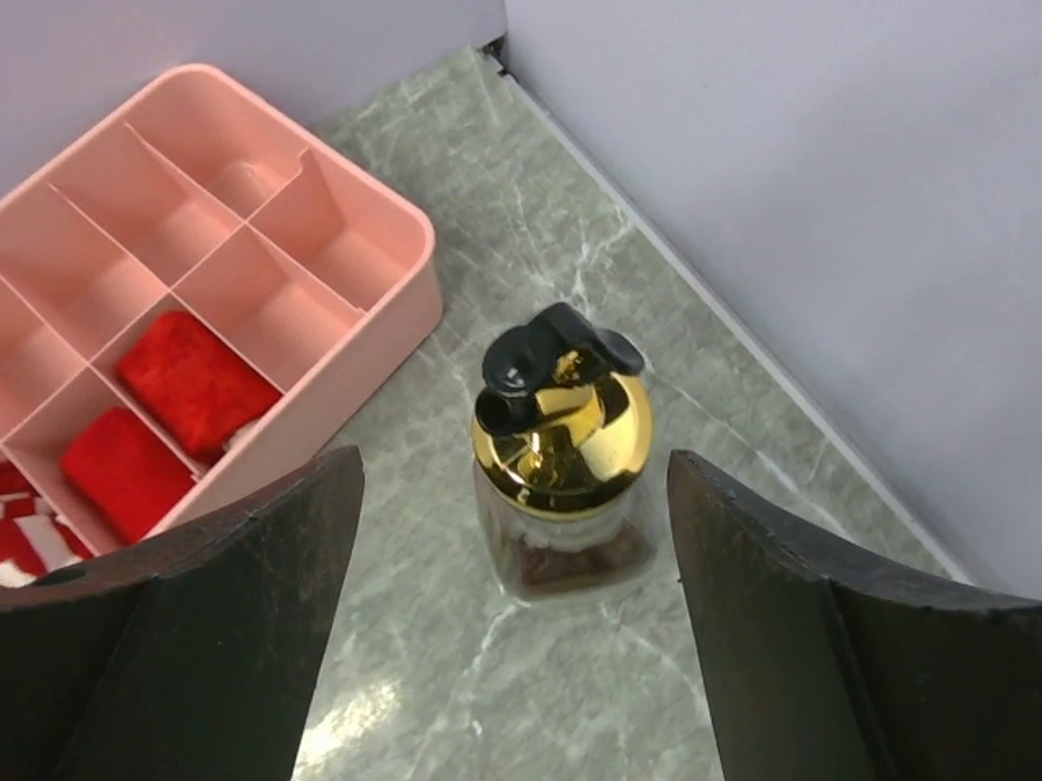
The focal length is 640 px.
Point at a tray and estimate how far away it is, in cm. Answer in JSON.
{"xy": [98, 163], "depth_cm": 40.2}
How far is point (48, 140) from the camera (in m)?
0.40
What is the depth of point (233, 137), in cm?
44.2
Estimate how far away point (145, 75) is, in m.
0.41
